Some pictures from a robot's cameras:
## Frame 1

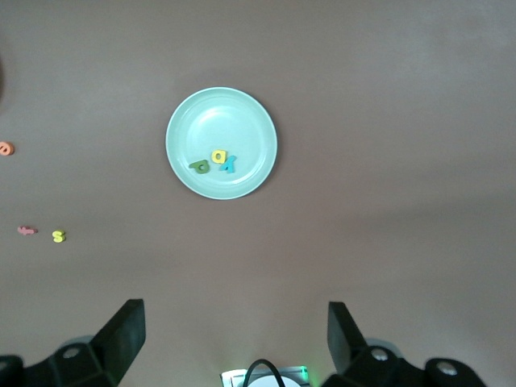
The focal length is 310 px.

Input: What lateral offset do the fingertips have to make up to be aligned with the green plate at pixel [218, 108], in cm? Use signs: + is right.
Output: -6
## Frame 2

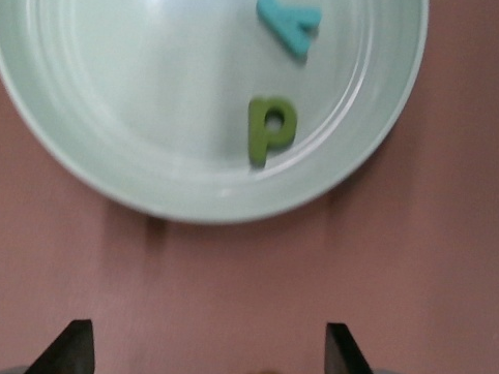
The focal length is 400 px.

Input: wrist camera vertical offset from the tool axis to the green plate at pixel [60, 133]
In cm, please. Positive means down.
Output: -8
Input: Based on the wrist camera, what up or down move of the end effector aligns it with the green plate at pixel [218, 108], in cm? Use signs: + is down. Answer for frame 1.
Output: -17
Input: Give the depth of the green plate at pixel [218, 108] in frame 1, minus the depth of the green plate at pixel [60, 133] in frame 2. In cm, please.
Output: 37
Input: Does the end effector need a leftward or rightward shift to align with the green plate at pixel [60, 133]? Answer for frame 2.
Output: left
